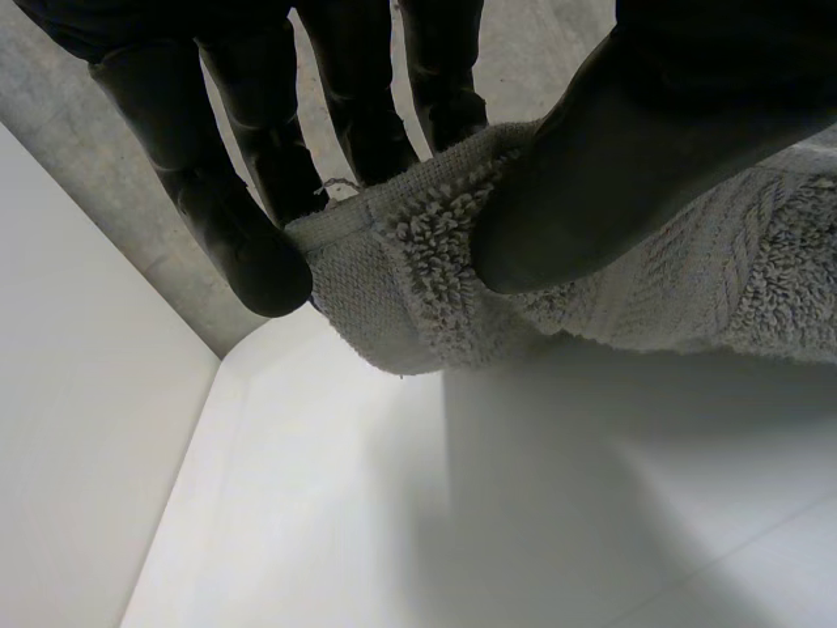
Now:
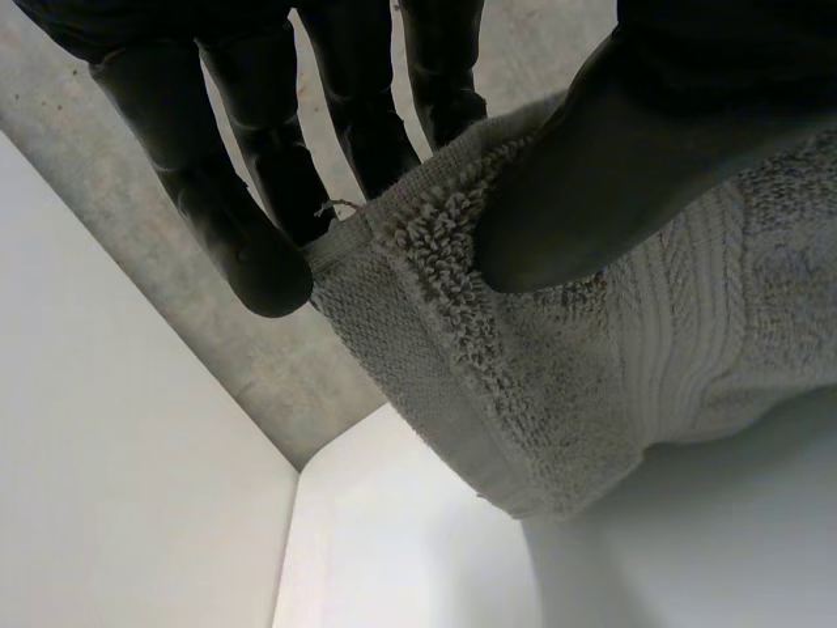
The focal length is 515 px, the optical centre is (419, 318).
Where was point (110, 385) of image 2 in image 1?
out of view
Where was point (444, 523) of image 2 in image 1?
[364, 393]
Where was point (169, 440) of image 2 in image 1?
[40, 302]
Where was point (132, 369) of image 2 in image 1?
out of view
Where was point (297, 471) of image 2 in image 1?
[218, 358]
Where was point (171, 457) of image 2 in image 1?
[42, 321]
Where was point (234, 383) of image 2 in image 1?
[142, 257]
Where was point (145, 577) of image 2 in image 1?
out of view
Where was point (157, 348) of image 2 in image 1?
[33, 202]
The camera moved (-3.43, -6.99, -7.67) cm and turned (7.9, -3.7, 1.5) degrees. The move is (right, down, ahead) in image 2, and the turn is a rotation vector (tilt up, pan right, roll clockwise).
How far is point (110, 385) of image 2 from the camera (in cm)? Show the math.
Match in image 1: out of view, so can't triangulate
Depth by eye ≈ 49.9 cm
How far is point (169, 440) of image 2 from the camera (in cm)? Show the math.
Match in image 1: (40, 302)
Lens distortion: small
Corrected for the turn = (40, 302) rotated by (-7.9, 3.7, -1.5) degrees = (87, 382)
Parallax in x = 87 - 169 = -82 px
Pixels from centre = 87 - 419 = -332 px
Depth = (focal length · move right - pixels from centre · move ahead) / parallax = (515 · (-3.43) - (-332) · (-7.67)) / (-82) = (-1766.45 - 2546.44) / (-82) = -4312.89 / (-82) = 52.6 cm
